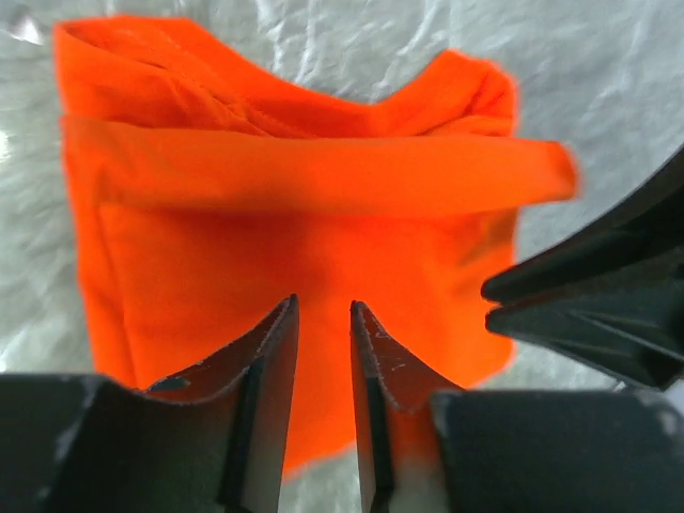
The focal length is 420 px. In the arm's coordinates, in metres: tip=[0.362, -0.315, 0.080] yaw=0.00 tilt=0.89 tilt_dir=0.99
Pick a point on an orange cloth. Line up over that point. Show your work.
Orange cloth: pixel (231, 187)
Where the gripper would land: (264, 280)
Offset right in the picture: about -0.018 m
Offset up in the picture: about 0.042 m
Picture right, in the arm's axes = (cos(yaw), sin(yaw)) = (cos(0.00), sin(0.00)) = (1.000, 0.000)
Picture up, in the arm's axes = (-sin(yaw), cos(yaw)) = (0.000, 1.000)
Move = offset right * picture right + offset up * picture up = -0.018 * (1.000, 0.000) + 0.042 * (0.000, 1.000) = (-0.018, 0.042) m
Target = tip + move = (0.362, -0.315) + (-0.018, 0.042) = (0.344, -0.273) m
Distance to move = sqrt((-0.018)^2 + 0.042^2) = 0.046 m
Lined up before the move (within 0.02 m)? 0.046 >= 0.02, so no
